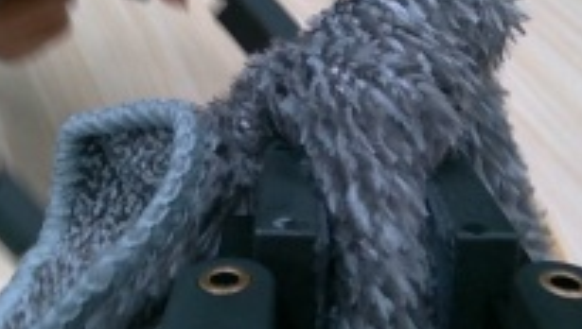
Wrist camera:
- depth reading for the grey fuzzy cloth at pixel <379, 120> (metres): 0.083
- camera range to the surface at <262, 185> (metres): 0.081
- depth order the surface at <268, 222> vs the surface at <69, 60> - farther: surface at <69, 60>
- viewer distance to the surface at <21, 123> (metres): 0.284
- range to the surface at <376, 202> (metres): 0.080
